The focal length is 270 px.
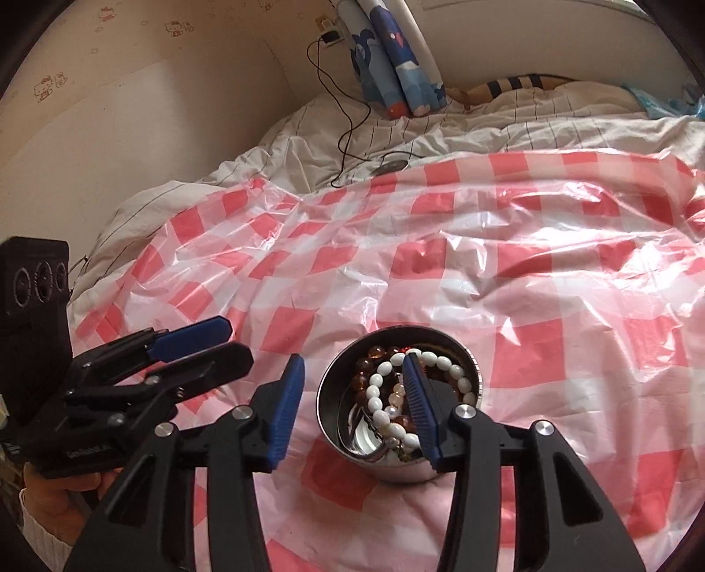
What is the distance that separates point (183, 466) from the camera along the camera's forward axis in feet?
0.194

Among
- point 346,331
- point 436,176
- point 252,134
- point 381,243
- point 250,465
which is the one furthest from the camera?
point 252,134

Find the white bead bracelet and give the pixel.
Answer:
(399, 396)

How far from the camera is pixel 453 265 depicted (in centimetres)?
26.0

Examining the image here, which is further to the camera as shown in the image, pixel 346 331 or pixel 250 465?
pixel 346 331

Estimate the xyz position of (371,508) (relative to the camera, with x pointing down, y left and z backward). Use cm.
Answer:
(13.3, -1.1, -13.0)

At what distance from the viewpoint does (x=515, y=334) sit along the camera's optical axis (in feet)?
0.595

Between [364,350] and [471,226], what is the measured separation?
0.194 m

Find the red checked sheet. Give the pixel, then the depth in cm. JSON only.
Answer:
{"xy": [551, 273], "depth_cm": 19.7}

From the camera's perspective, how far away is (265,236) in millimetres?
476

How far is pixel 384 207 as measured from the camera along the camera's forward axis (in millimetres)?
382

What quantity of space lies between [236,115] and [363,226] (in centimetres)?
77.8

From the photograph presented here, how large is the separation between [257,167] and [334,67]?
58.7cm

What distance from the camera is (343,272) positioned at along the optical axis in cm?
29.3

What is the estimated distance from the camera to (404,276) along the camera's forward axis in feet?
0.907

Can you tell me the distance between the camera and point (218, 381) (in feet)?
0.364

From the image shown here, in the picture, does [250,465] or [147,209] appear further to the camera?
[147,209]

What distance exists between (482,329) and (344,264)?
0.567 feet

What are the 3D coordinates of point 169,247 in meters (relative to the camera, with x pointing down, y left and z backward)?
(-0.076, 0.288, -0.349)

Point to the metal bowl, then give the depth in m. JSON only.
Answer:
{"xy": [328, 396], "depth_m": 0.167}
